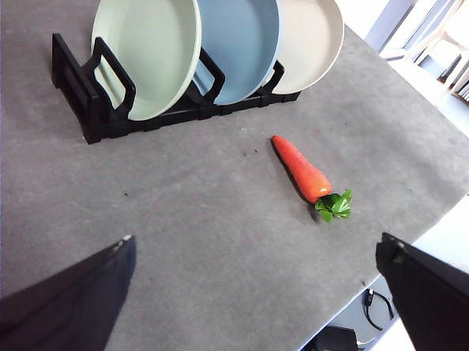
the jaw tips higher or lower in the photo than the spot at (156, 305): higher
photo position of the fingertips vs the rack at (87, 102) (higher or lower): lower
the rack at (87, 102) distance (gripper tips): 36.9 cm
